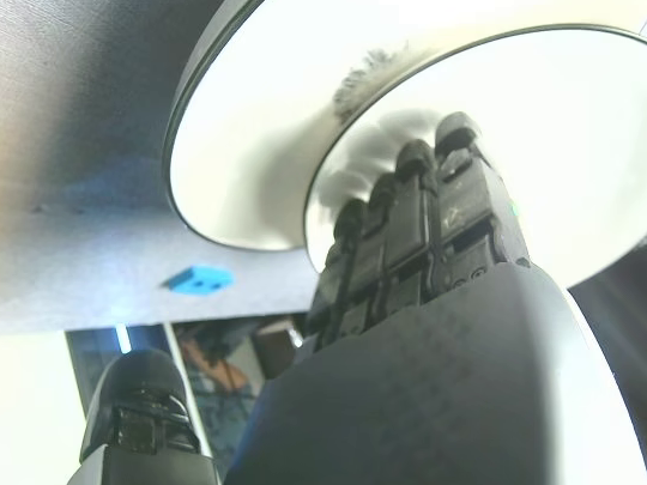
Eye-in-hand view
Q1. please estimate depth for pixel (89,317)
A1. roughly 27.0 centimetres

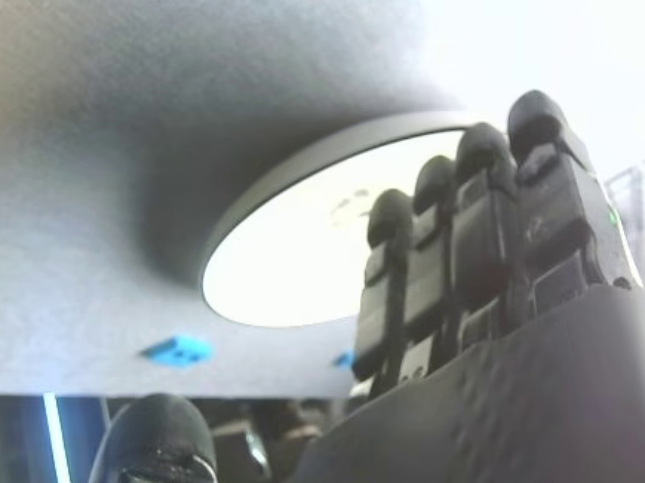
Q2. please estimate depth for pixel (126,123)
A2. roughly 18.1 centimetres

